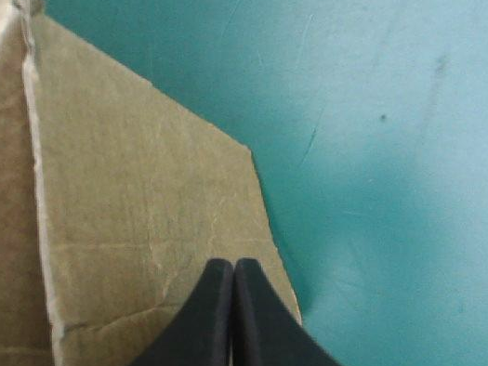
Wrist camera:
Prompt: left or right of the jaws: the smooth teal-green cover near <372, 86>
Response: Looks like right.

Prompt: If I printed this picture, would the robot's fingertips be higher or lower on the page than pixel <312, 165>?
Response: The robot's fingertips are lower in the picture.

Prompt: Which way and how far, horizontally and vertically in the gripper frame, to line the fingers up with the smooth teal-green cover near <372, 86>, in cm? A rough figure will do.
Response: Shift 8 centimeters to the right and 3 centimeters up.

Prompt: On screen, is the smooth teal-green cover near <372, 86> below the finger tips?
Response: No.

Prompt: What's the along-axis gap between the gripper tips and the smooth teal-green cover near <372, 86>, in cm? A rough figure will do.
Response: 14 centimeters in the pointing direction.

